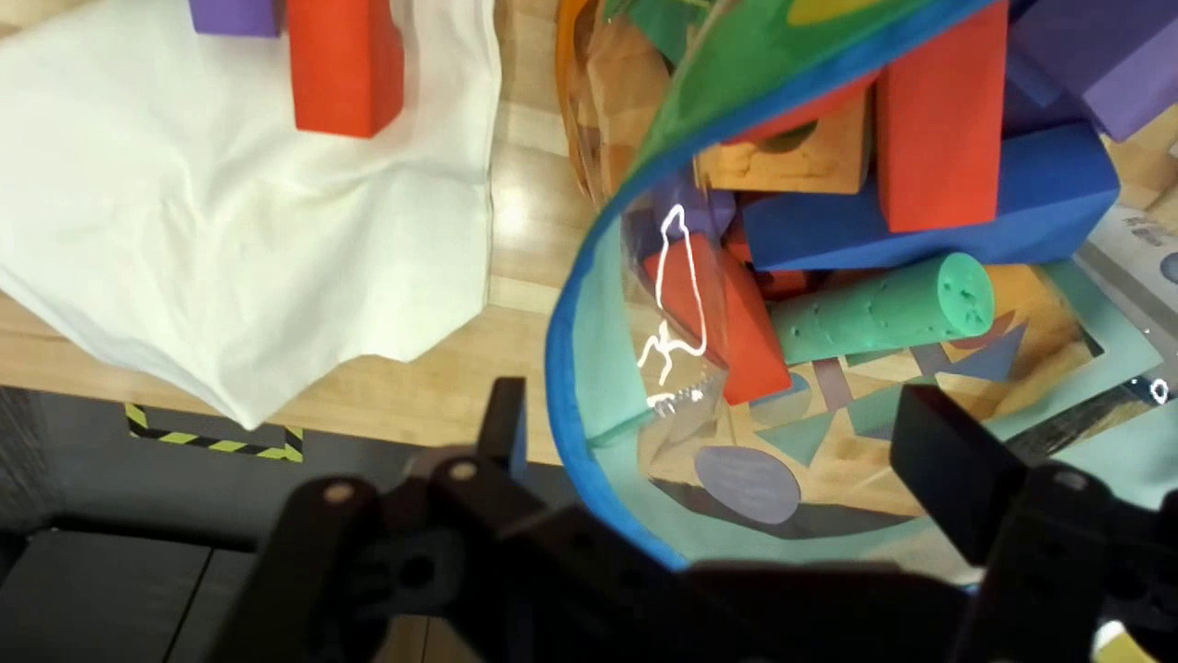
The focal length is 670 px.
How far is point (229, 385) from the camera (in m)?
0.466
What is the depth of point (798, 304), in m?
0.371
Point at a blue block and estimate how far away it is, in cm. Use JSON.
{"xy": [929, 246], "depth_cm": 30.4}
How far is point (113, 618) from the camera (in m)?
1.971
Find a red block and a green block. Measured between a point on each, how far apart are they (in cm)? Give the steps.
Red block: pixel (721, 318), depth ≈ 34.6 cm
Green block: pixel (875, 309), depth ≈ 32.0 cm
Difference in the image plane ≈ 6.8 cm
Depth difference = 34.6 - 32.0 = 2.6 cm
Straight-line distance = √(difference in the image plane² + depth difference²) = √(6.8² + 2.6²) = 7.3 cm
